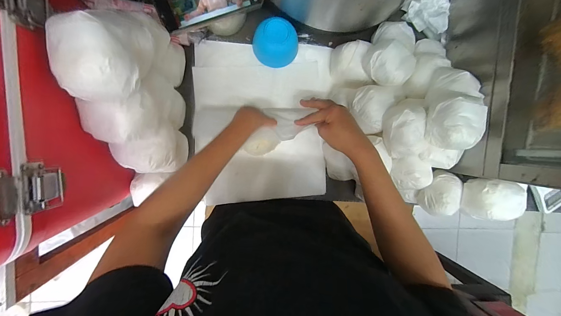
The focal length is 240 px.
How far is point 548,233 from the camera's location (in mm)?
1711

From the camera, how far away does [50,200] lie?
9.44 inches

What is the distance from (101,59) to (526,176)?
54.4 centimetres

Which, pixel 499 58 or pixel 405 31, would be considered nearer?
pixel 499 58

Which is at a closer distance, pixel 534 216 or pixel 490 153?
pixel 490 153

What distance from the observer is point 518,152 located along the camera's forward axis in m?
0.371

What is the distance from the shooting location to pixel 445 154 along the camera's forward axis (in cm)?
40.5

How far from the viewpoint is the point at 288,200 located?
0.446m

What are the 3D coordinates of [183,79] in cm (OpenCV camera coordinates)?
(-18.7, -15.1, 45.9)

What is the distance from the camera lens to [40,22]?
23.3 cm

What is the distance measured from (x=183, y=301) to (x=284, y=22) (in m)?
0.448

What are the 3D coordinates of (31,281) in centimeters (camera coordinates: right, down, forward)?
(-52.6, 26.0, 50.1)

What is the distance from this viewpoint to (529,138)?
1.163ft

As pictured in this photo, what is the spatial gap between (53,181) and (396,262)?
42.2 cm

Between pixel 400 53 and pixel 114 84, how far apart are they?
1.431 ft

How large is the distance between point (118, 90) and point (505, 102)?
53.5cm

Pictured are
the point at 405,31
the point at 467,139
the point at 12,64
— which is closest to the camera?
the point at 12,64

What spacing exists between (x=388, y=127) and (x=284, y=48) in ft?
0.802

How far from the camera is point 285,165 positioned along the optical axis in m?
0.485

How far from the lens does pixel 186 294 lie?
20.7 centimetres

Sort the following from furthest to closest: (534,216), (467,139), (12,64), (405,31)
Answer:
(534,216)
(405,31)
(467,139)
(12,64)

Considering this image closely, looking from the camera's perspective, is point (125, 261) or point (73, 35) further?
point (125, 261)

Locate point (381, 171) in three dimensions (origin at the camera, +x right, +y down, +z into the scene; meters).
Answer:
(0.145, 0.020, 0.341)
